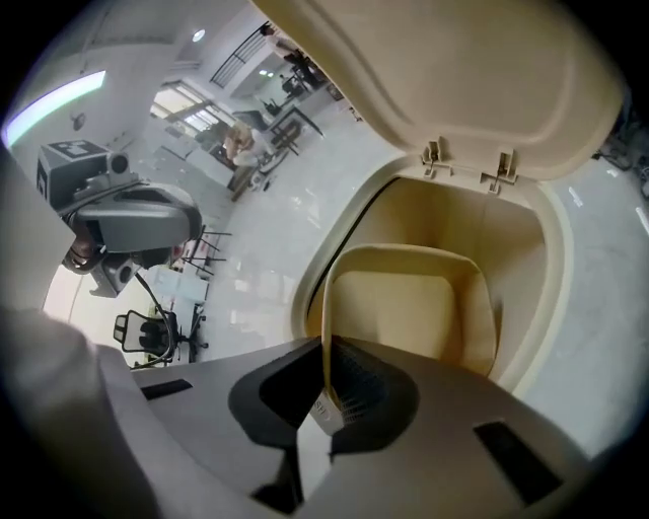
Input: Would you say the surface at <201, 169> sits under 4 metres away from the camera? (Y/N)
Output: Y
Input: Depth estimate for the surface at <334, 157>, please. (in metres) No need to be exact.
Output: roughly 1.02 metres
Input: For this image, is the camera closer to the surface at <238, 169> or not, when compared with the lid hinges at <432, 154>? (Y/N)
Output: N
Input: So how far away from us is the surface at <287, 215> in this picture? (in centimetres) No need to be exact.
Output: roughly 109 centimetres
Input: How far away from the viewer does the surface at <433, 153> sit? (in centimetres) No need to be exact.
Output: roughly 10 centimetres
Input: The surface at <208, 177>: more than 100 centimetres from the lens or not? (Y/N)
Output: Y
